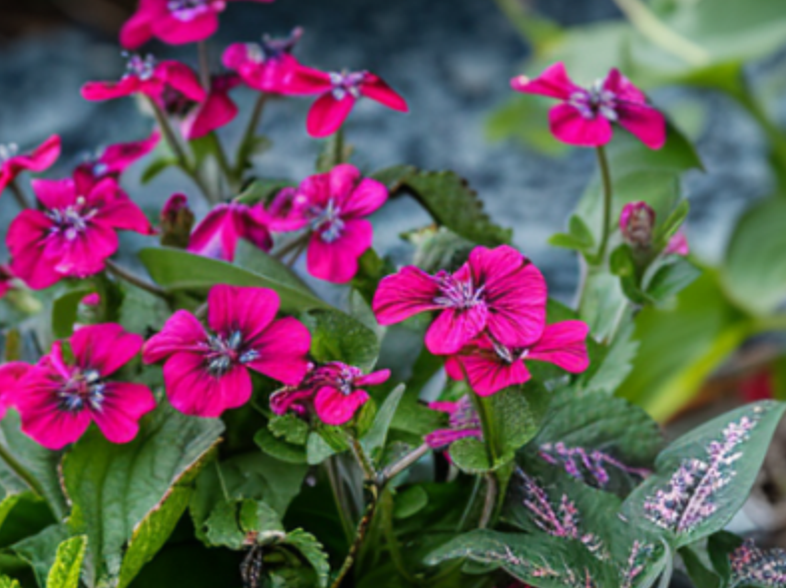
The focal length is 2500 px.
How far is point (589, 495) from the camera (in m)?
1.022
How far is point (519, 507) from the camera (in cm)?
102.8
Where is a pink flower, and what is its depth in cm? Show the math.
Location: (469, 299)
Endpoints: (374, 303), (547, 297)
Apparent size = √((547 - 374)² + (303 - 297)²) = 173 px
True size ≈ 6.6 cm
Distance = focal length × true size / apparent size = 2500 × 6.6 / 173 = 95.4 cm
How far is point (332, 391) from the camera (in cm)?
96.1
